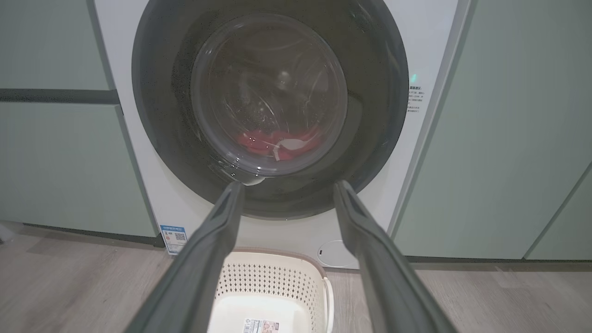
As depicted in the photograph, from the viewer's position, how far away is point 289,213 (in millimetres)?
521

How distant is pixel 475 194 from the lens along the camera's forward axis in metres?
0.551

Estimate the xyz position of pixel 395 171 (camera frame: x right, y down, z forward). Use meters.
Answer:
(0.223, -0.009, 0.510)

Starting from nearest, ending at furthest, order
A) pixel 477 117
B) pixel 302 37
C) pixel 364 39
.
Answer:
pixel 364 39 < pixel 302 37 < pixel 477 117

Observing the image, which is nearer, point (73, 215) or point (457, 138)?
point (457, 138)

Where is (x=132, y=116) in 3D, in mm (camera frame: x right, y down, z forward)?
(-350, -126, 474)

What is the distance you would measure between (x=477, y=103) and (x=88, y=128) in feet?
2.766

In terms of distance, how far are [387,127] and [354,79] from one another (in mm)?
106

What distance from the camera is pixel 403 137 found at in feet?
1.543

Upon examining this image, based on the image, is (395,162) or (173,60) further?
(395,162)

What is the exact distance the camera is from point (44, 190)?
603 millimetres

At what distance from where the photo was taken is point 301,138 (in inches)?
21.60

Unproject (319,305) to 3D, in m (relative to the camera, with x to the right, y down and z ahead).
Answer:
(0.053, 0.296, 0.514)

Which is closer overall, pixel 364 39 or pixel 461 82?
pixel 364 39

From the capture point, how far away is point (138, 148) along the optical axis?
0.511 metres

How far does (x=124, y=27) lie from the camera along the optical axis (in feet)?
1.264

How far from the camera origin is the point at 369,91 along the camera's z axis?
1.307 ft

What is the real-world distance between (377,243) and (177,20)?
0.452 m

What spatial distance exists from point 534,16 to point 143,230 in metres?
1.020

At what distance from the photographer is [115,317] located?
1.825 ft

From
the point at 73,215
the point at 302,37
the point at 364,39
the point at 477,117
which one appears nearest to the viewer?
the point at 364,39

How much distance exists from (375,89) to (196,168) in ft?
1.286

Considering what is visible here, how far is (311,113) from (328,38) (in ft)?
0.518
